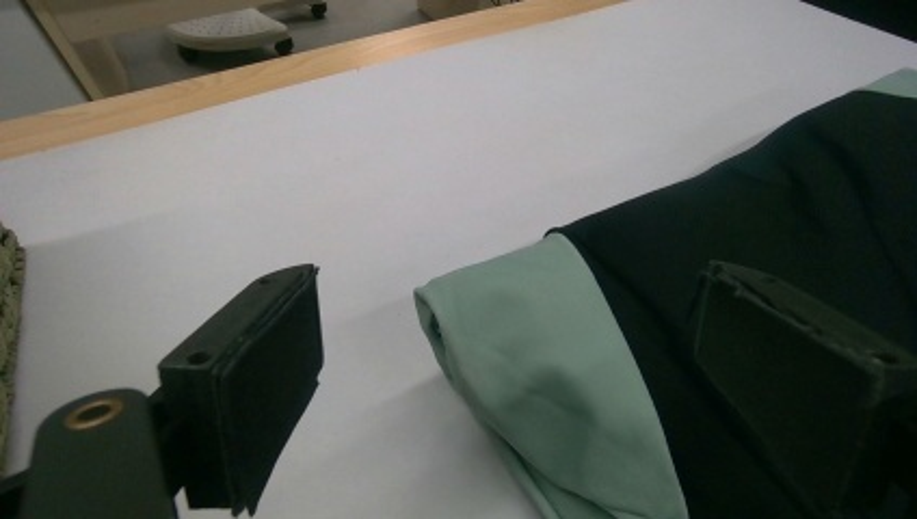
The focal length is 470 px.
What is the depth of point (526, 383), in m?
0.130
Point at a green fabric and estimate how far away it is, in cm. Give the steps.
Pixel: (517, 318)
Endpoints: (491, 432), (634, 361)
Apparent size = sqrt((634 - 491)**2 + (432 - 361)**2) = 160 px
Physical size ~ 4.7 cm
Depth = focal length * physical size / apparent size = 470 * 4.7 / 160 = 13.8 cm
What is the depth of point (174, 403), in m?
0.063
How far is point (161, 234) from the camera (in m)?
0.232
